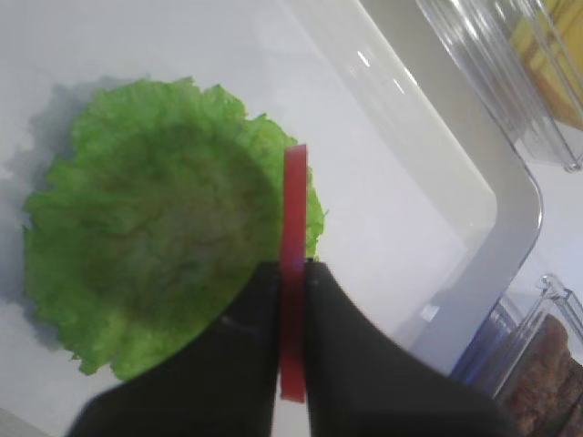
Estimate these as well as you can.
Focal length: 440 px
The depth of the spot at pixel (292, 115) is 8.4 inches.
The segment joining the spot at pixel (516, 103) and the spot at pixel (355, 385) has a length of 8.7 inches.
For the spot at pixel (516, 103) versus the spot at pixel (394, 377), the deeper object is the spot at pixel (516, 103).
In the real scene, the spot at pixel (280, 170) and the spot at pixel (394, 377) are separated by 5.4 inches, point to point.
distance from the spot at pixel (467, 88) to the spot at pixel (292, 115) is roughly 3.8 inches
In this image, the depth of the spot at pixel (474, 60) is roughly 9.1 inches.
